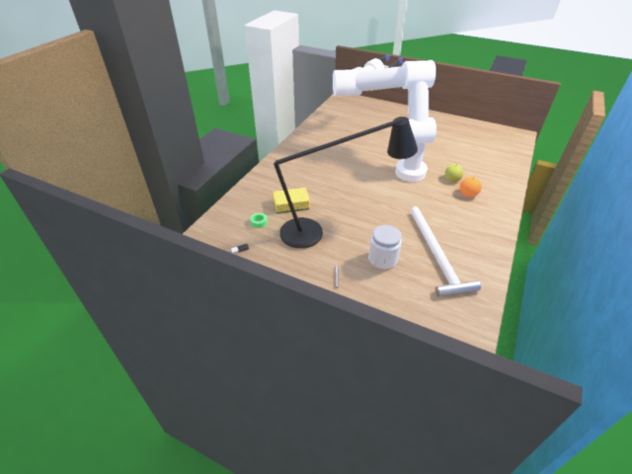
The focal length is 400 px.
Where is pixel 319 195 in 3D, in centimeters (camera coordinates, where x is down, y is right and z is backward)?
(-13.8, 1.1, -132.7)

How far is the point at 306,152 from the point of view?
39.32 inches

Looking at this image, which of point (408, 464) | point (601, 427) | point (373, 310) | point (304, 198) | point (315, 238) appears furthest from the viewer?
point (304, 198)

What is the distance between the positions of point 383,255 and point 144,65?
4.099ft

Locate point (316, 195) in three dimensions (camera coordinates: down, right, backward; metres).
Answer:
(-0.138, 0.002, -1.327)

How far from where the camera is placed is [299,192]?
127.6 cm

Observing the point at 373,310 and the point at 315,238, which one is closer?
the point at 373,310

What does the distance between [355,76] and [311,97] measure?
1.302 meters

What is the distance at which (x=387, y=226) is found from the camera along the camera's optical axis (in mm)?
1071

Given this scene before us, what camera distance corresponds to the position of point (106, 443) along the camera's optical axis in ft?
4.726

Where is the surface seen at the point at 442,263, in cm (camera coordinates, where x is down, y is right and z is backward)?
(7.0, 33.8, -107.6)

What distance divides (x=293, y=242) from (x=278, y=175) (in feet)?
0.692

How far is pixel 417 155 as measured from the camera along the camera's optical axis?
4.359 ft

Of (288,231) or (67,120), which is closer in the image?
(288,231)

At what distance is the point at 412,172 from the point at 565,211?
2.515 ft

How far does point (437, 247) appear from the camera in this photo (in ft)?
3.661

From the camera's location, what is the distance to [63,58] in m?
1.426

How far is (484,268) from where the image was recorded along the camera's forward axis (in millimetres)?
1095

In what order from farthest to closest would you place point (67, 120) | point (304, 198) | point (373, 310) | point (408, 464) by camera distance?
point (67, 120) → point (304, 198) → point (408, 464) → point (373, 310)

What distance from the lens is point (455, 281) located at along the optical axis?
102.6 centimetres

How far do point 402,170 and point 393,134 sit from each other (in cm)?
34.8

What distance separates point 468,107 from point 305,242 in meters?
1.030
